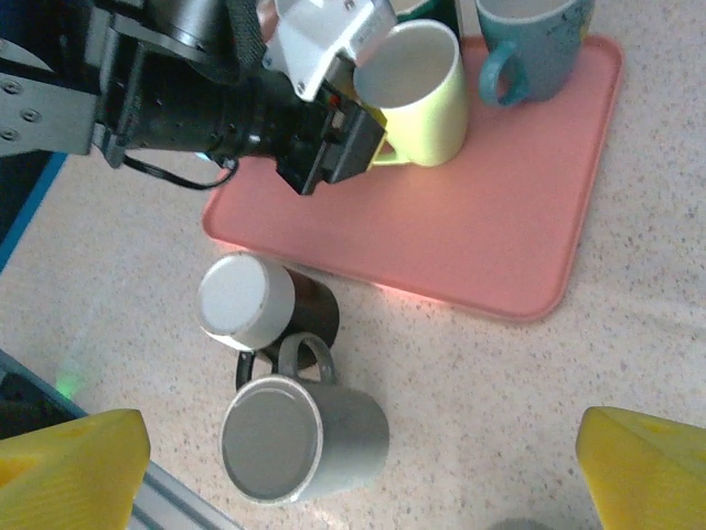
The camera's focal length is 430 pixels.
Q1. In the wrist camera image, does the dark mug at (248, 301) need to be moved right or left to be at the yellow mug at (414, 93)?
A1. right

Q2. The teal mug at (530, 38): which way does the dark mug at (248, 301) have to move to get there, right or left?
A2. right

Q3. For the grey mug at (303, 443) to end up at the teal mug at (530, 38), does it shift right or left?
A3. right

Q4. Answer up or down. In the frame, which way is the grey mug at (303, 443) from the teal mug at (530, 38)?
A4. down

